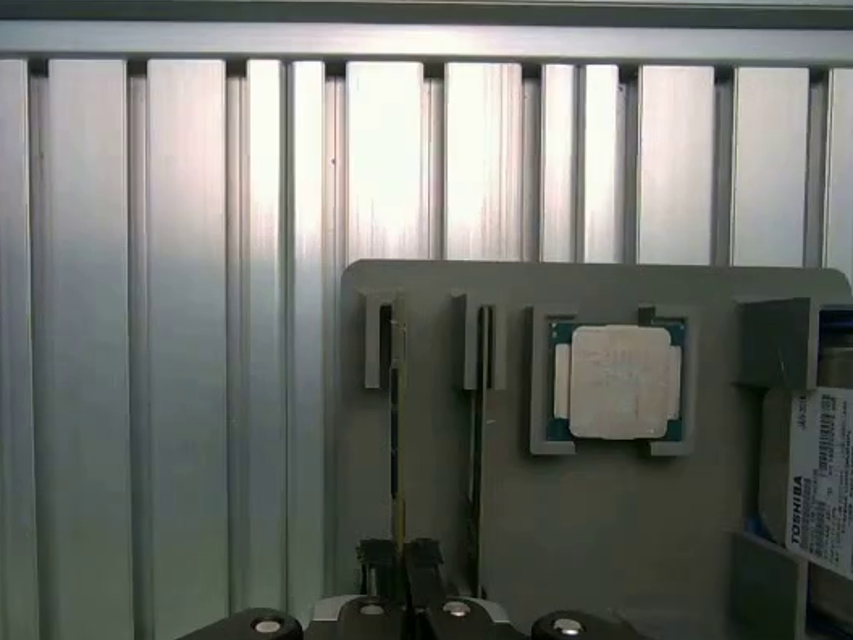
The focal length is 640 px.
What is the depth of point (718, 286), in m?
0.255
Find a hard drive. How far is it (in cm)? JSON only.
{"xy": [826, 475], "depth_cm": 21.5}
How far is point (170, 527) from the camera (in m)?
0.259
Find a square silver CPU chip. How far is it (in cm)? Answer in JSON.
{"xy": [621, 383], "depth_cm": 24.1}
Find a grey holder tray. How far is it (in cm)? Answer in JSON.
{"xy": [580, 522], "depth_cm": 25.5}
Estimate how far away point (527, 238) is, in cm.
25.9
